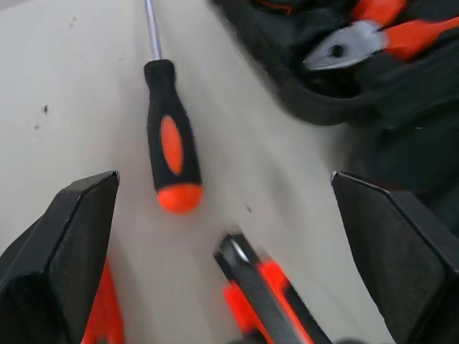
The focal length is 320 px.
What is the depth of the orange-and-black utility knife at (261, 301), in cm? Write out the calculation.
True span ≈ 2.8 cm
Edges: (236, 319), (289, 283)
Span in pixels = √((289 − 236)² + (319 − 283)²) = 64 px
Depth = focal length × true span / span in pixels = 320 × 2.8 / 64 = 14.0 cm
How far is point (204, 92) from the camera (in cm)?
17.8
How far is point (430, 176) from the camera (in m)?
0.15
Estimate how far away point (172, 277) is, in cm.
14.6
